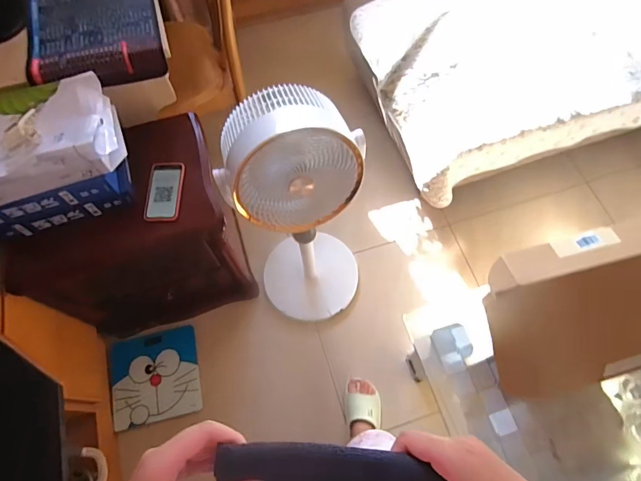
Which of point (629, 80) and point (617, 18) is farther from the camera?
point (617, 18)

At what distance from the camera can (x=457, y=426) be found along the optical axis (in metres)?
0.93

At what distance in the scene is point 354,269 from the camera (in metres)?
1.45

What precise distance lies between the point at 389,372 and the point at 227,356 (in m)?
0.52

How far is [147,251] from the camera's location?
111.7 centimetres

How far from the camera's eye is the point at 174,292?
4.154 ft

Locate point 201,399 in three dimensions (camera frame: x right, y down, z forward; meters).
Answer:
(-0.361, 0.483, 1.293)

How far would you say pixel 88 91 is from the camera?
925 millimetres

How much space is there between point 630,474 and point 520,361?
0.34 m

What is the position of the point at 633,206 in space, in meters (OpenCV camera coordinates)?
(1.141, -0.122, 1.510)

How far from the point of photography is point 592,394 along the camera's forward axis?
0.92 m

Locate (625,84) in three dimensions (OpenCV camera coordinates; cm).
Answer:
(92.1, -47.1, 125.0)

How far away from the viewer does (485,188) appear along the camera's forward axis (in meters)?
1.50

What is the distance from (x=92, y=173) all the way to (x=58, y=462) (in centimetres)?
74.1

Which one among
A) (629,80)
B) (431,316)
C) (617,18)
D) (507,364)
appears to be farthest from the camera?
(617,18)

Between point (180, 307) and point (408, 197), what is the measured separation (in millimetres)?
896

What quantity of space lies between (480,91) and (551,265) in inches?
26.26

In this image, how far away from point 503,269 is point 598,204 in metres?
0.88

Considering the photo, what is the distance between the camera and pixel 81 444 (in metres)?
1.10

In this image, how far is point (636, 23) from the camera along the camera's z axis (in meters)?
1.35

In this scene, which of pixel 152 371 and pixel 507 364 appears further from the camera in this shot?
pixel 152 371

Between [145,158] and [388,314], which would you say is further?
[388,314]

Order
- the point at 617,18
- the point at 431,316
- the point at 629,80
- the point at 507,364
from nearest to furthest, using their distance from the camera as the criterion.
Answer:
the point at 507,364 < the point at 431,316 < the point at 629,80 < the point at 617,18
